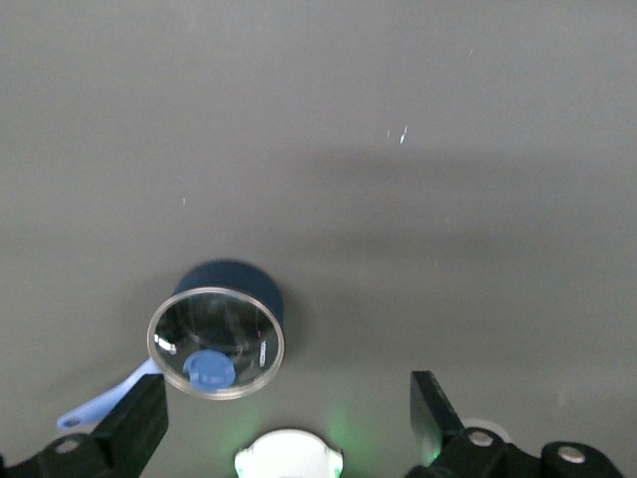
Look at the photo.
1. Could you estimate how far the spot at pixel (89, 30) is from the camera? Roughly is fine.
Approx. 0.45 meters
2. What's the camera's distance to the spot at pixel (454, 212)? Roughly is fine.
Approx. 0.56 meters
3. How far from the camera would you say the spot at pixel (330, 162) is? Roughly is fine.
Approx. 0.52 meters
4. distance the spot at pixel (454, 212) and the spot at pixel (92, 422)
Roughly is fine.
Approx. 0.57 meters
5. Estimate depth: the spot at pixel (193, 301). Roughly is fine.
Approx. 0.53 meters
6. Work out how far the spot at pixel (555, 420) is from the camera's viewpoint. Roughly is fine.
Approx. 0.73 meters
7. How far back from the lens is the spot at pixel (23, 142)? Roughly is fine.
Approx. 0.50 meters
